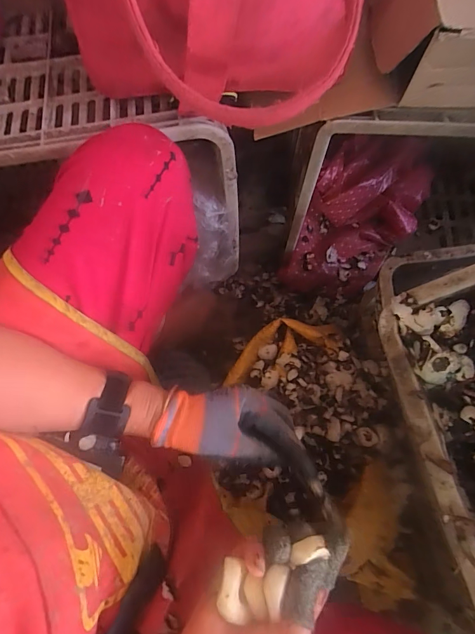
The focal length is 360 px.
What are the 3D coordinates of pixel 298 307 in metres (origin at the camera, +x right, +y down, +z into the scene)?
(0.129, -0.020, 0.773)

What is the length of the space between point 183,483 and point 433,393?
0.939 ft

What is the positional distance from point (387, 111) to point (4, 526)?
1.681 ft

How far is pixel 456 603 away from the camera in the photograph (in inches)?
18.65

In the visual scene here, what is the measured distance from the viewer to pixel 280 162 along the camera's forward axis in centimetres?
88.5

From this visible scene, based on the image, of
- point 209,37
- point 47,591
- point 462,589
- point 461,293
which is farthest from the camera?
point 462,589

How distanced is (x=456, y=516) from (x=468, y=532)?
1.3 cm

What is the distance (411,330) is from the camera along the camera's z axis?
359 millimetres

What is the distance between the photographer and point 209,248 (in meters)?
0.568

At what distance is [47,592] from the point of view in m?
0.226

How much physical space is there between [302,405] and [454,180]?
0.555 m

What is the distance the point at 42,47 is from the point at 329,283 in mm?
577

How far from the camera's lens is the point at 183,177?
35.4 cm

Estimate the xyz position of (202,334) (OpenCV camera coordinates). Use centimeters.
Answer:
(-7.3, 3.7, 77.3)

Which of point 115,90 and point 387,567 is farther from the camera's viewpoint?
point 387,567

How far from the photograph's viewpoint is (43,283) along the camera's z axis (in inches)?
12.33

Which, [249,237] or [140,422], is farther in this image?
[249,237]

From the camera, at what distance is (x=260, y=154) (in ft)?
2.868

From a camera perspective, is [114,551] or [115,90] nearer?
[114,551]

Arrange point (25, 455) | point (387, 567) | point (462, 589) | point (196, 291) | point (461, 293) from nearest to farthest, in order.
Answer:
point (25, 455), point (461, 293), point (462, 589), point (387, 567), point (196, 291)

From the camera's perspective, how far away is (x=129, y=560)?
0.289 metres

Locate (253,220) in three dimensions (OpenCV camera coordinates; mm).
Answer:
(36, -215, 814)

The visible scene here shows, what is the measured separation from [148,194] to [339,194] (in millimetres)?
438
